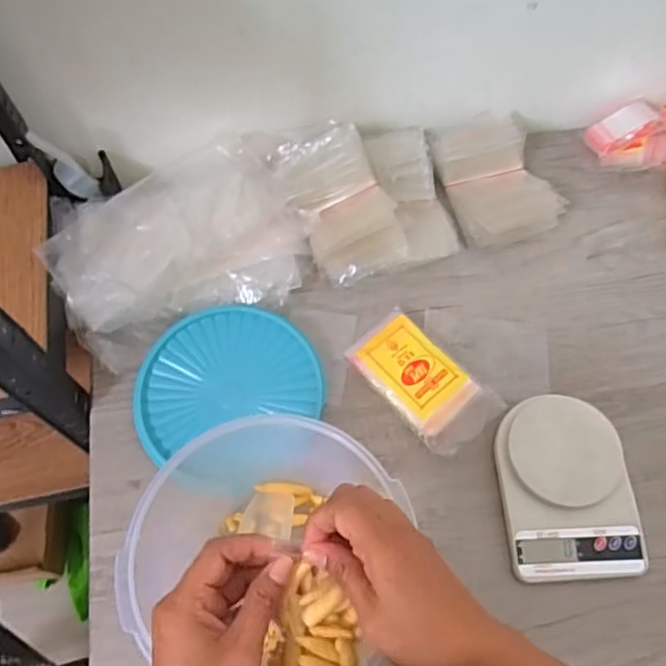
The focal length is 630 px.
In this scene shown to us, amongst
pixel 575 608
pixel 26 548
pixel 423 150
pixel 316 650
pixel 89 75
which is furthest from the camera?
pixel 26 548

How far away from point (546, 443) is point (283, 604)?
0.367 m

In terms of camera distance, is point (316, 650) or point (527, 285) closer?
point (316, 650)

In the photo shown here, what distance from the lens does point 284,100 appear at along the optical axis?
77.5cm

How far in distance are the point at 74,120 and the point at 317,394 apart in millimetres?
429

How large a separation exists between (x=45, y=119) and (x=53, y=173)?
61 millimetres

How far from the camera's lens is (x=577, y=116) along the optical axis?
33.03 inches

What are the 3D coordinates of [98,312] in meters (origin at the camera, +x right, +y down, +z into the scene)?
(-0.249, -0.022, 0.666)

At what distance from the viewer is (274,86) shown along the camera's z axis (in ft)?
2.510

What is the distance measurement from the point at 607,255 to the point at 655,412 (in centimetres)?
21.1

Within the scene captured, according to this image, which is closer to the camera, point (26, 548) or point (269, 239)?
point (269, 239)

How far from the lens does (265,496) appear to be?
2.095 ft

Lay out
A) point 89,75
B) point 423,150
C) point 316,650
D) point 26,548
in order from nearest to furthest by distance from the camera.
1. point 316,650
2. point 89,75
3. point 423,150
4. point 26,548

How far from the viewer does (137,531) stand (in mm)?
480

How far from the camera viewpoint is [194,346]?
2.396 ft

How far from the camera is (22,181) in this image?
0.730m

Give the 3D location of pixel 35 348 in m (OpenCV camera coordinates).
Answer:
(-0.293, 0.016, 0.617)

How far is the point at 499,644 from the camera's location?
0.352 metres

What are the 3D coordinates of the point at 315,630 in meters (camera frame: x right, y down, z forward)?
(-0.011, 0.182, 0.387)

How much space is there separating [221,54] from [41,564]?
3.081 feet

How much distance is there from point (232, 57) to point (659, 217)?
570 millimetres

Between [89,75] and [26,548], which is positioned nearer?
[89,75]

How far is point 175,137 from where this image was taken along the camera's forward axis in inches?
30.70
